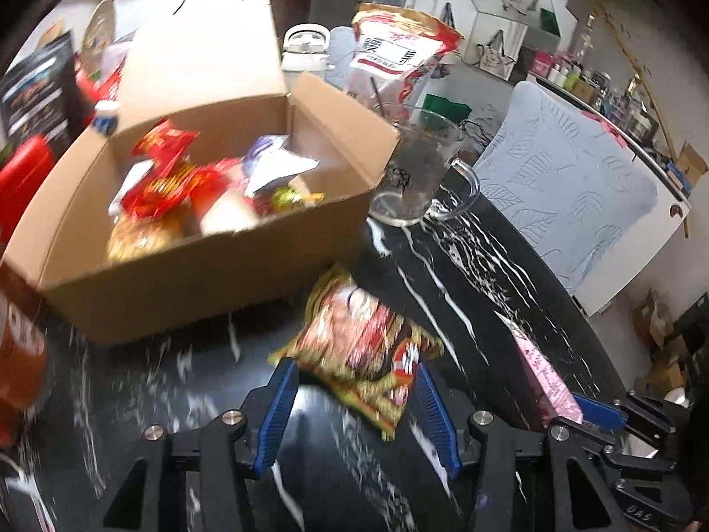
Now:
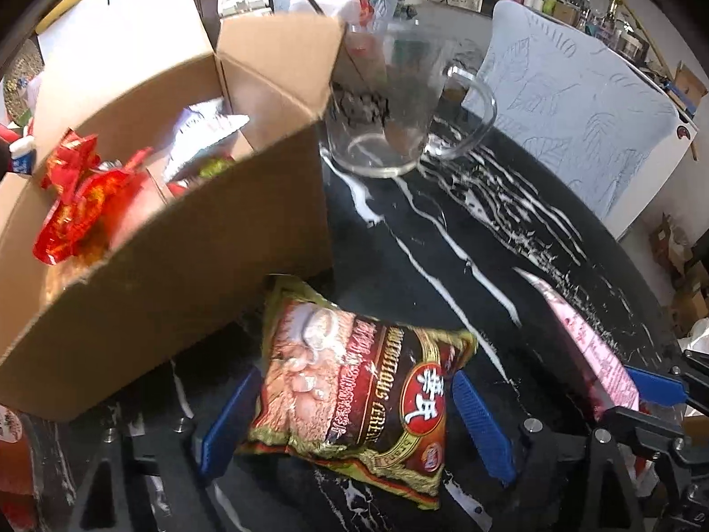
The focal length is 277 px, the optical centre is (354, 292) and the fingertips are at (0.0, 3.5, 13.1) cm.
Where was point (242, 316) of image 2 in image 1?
[291, 292]
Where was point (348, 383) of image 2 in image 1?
[368, 335]
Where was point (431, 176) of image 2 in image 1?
[428, 230]
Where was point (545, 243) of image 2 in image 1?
[503, 288]
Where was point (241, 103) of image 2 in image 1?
[303, 144]
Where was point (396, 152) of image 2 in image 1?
[407, 209]
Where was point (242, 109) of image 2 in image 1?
[304, 149]
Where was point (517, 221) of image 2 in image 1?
[485, 270]
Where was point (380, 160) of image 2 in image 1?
[395, 213]
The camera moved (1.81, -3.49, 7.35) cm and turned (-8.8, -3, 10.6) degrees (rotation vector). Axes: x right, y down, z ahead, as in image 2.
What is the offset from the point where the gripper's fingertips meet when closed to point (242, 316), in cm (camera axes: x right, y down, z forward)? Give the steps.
Same point in image 1: (291, 292)
Lens distortion: too large to triangulate
Depth ≈ 13.6 cm
Right of the camera ≈ -5.9 cm
Down from the camera ≈ 1.3 cm
From the fingertips = (right, down, depth) - fingertips = (-5.9, 1.3, 13.6) - (0.0, 3.5, 13.1) = (-5.9, -2.2, 0.5) cm
Between the fingers? no
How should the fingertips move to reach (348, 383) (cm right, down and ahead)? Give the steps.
Same point in image 1: (368, 335)
Lens distortion: small
With the camera's turn undone = (368, 335) rotated by (8.8, 3, -10.6) degrees = (386, 288)
Shift in y = 288 - 383 = -95 px
Pixels from centre = 288 - 292 = -4 px
Depth = (focal length * move down - pixels from centre * move ahead) / shift = (277 * (-3.49) - (-4) * 7.35) / (-95) = (-966.73 - (-29.4)) / (-95) = -937.33 / (-95) = 9.9 cm
Right of the camera ≈ -0.2 cm
Down from the camera ≈ 3.4 cm
From the fingertips = (right, down, depth) - fingertips = (-0.2, 3.4, 9.9) - (0.0, 3.5, 13.1) = (-0.2, -0.1, -3.2) cm
Between the fingers? maybe
